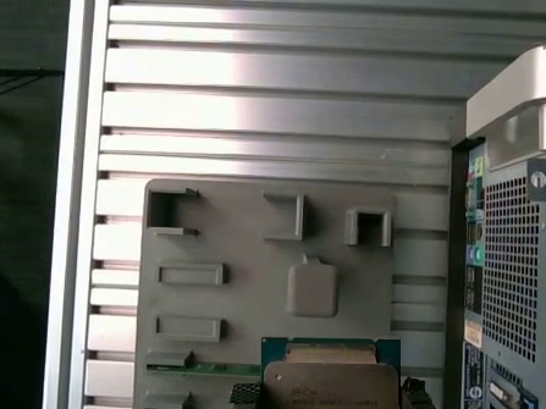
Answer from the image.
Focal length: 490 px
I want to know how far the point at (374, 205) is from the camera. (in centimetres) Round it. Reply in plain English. The estimated depth of the point at (374, 205) from the camera is 42 centimetres.
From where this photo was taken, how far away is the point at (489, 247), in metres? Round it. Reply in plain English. The point at (489, 247) is at a depth of 0.35 metres.
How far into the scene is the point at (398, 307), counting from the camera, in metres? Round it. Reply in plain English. Relative to the camera, the point at (398, 307) sits at a depth of 0.41 metres.
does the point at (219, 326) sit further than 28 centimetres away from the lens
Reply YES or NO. YES
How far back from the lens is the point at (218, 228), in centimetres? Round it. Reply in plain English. In this image, the depth of the point at (218, 228) is roughly 42 centimetres.
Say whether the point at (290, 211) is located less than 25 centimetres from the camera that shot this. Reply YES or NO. NO
